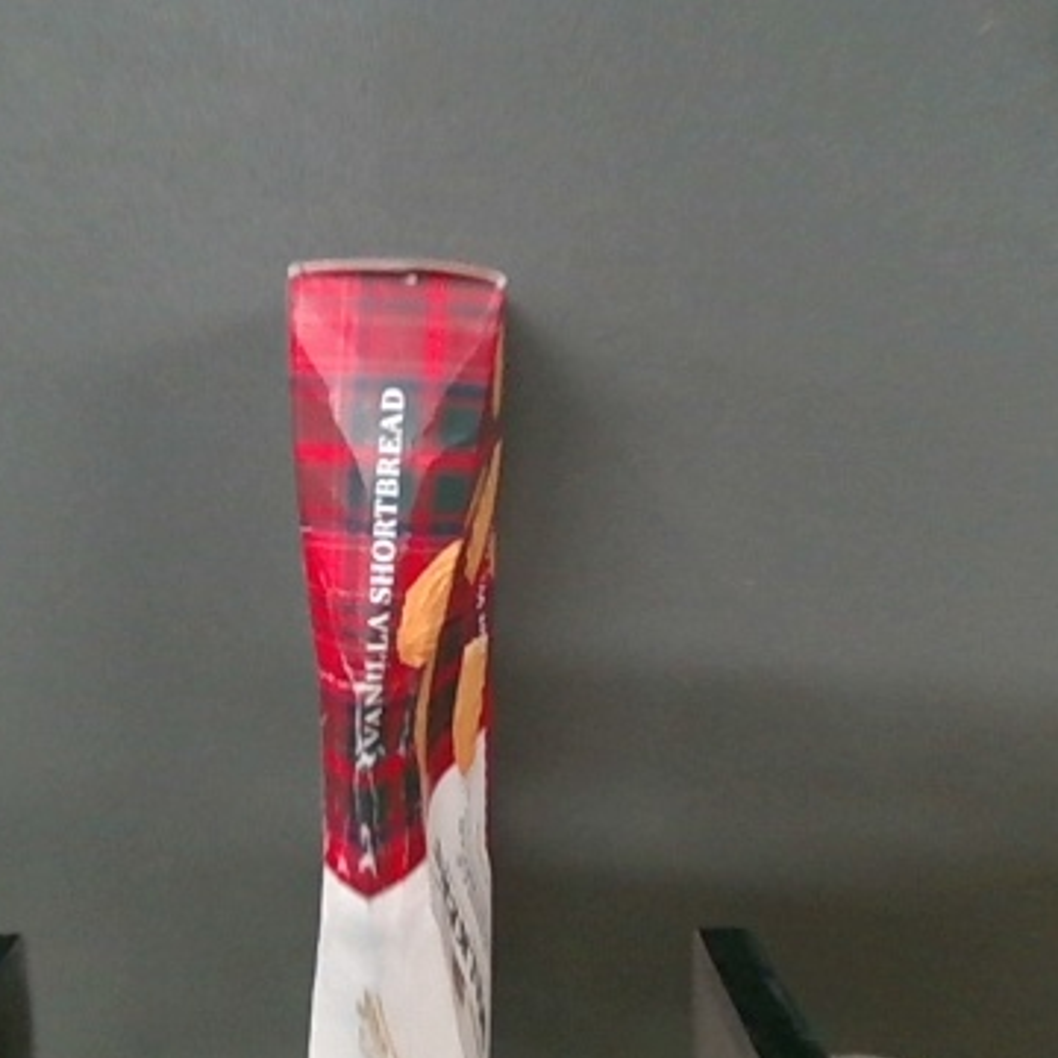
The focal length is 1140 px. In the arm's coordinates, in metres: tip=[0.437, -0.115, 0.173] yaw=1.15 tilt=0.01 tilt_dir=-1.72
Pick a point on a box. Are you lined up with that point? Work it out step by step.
Box: at (395, 595)
Where the gripper would land: (373, 803)
Offset right in the image ≈ 0.005 m
Offset up in the image ≈ 0.041 m
Image right, in the arm's axes = (cos(yaw), sin(yaw)) = (cos(1.15), sin(1.15)) = (0.408, 0.913)
Image up, in the arm's axes = (-sin(yaw), cos(yaw)) = (-0.913, 0.408)
Move = offset right × image right + offset up × image up = 0.005 × (0.408, 0.913) + 0.041 × (-0.913, 0.408) = (-0.035, 0.021) m
Goal = tip + move = (0.437, -0.115) + (-0.035, 0.021) = (0.402, -0.094) m
Length of the move = √((-0.035)² + 0.021²) = 0.041 m
Lined up (within 0.02 m)? 0.041 ≥ 0.02, so no
